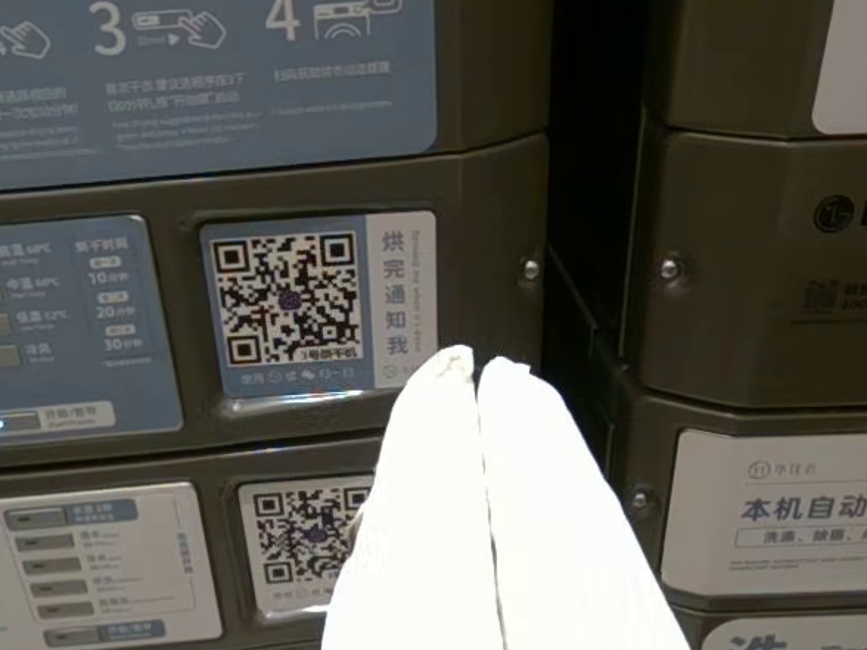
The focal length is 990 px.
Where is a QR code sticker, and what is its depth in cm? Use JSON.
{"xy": [285, 274], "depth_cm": 42.3}
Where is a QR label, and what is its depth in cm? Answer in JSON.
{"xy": [298, 513], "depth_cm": 49.7}
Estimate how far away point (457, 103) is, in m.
0.391
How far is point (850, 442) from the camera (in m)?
0.486
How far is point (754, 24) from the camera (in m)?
0.381
